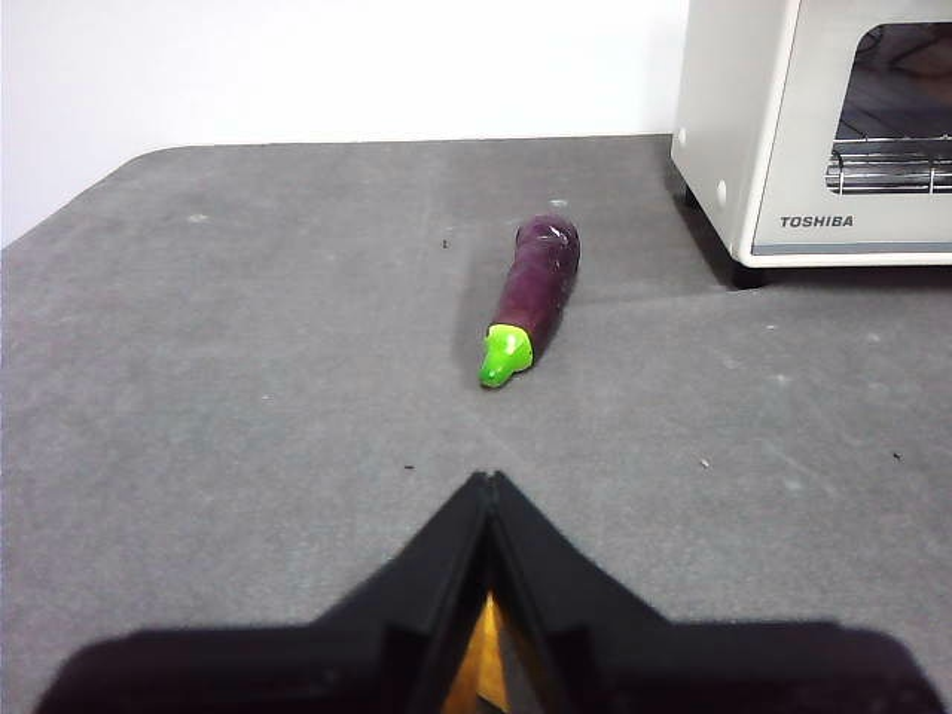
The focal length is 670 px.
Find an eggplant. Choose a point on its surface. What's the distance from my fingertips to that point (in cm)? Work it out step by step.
Where the fingertips would meet: at (492, 520), depth ≈ 12.3 cm
Eggplant: at (533, 295), depth ≈ 38.1 cm
Forward = object depth - fingertip depth = 38.1 - 12.3 = 25.8 cm
Right of the fingertips ≈ 2.5 cm
Down from the fingertips ≈ -6.5 cm
Total distance = sqrt(forward^2 + right^2 + down^2) = sqrt(25.8^2 + 2.5^2 + (-6.5)^2) = 26.7 cm
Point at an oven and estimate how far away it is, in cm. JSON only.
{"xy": [811, 128], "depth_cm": 36.3}
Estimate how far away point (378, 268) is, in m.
0.48
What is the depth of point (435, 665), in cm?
7.7
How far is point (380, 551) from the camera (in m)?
0.27
